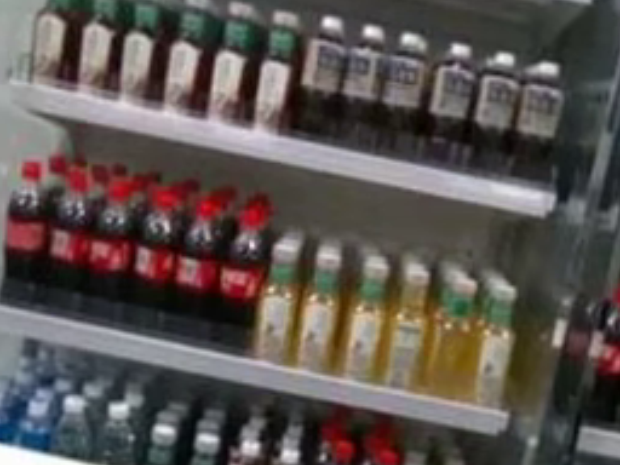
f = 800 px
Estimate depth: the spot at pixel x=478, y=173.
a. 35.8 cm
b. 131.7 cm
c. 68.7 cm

b. 131.7 cm

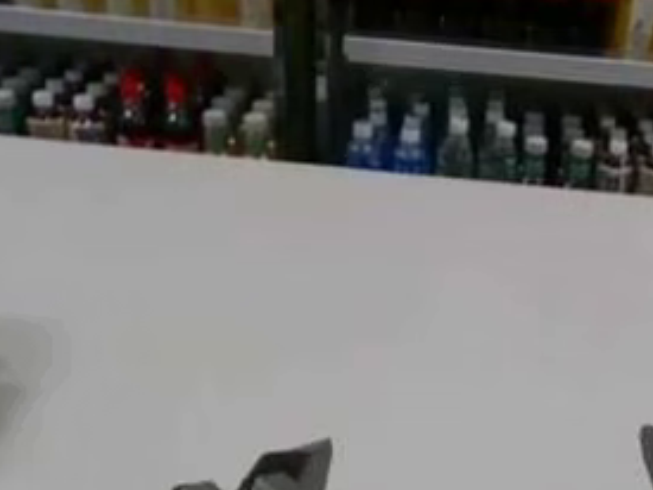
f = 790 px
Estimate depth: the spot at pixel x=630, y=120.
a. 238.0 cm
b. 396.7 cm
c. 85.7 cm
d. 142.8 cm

d. 142.8 cm

